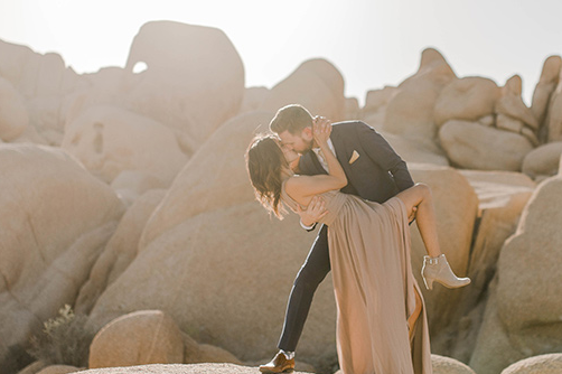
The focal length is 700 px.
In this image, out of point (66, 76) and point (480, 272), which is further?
point (66, 76)

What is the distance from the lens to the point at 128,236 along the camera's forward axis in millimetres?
13176

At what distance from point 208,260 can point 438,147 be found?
1660cm

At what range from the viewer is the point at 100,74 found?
4766 cm

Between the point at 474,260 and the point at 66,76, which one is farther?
the point at 66,76

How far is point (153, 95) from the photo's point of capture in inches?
905

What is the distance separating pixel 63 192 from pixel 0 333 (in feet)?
9.84

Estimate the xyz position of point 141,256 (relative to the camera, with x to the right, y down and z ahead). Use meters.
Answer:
(-2.26, 1.14, 11.76)

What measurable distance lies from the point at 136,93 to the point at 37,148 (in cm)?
985

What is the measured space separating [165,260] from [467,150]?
15.8m

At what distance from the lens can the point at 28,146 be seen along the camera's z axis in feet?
44.3

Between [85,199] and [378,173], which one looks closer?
[378,173]

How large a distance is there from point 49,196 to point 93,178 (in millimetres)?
1519

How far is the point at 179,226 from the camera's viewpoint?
38.9 ft

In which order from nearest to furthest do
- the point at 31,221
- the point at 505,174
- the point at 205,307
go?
the point at 205,307, the point at 31,221, the point at 505,174

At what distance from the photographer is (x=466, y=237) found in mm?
11490

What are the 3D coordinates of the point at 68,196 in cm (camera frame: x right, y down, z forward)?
(-390, 17, 1337)

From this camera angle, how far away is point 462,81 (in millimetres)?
27067

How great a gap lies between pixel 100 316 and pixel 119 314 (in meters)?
0.30

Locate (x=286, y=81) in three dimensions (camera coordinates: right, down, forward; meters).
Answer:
(0.15, -2.80, 18.47)

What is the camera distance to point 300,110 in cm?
468

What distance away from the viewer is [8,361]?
1088 centimetres

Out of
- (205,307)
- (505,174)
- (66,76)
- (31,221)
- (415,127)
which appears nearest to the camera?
(205,307)
